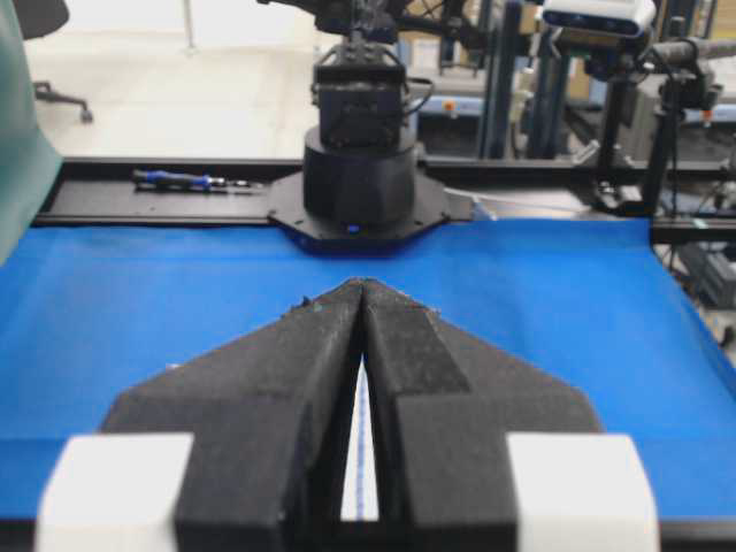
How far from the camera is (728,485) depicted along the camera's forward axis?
8.7cm

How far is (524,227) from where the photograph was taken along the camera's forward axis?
814 millimetres

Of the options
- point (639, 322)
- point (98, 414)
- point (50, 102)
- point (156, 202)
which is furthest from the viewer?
point (50, 102)

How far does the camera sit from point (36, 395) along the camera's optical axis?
0.09m

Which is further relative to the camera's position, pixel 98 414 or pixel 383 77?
pixel 383 77

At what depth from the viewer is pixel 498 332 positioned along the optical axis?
25.55 inches

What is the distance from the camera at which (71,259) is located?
0.75 meters

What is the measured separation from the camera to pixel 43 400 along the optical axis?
0.09 m

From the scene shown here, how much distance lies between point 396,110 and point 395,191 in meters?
0.09

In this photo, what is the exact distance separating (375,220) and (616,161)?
0.40m

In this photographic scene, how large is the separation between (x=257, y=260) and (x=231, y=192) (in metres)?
0.17

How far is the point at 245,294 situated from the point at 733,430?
24.78 inches

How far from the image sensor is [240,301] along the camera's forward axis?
68.8 cm

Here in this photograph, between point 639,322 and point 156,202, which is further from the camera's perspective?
point 156,202

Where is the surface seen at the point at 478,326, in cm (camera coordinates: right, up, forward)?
(11.2, -4.4, 65.9)

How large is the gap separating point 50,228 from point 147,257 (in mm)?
136

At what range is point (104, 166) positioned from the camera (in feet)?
3.02

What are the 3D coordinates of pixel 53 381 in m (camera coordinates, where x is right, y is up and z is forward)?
(-0.041, -0.014, 0.099)

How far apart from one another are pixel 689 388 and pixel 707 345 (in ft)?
1.98

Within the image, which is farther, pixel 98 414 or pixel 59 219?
pixel 59 219

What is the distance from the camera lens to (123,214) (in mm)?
836

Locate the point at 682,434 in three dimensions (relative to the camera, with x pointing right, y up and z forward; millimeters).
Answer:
(39, -19, 87)

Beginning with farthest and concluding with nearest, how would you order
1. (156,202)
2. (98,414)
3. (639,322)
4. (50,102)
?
(50,102) → (156,202) → (639,322) → (98,414)
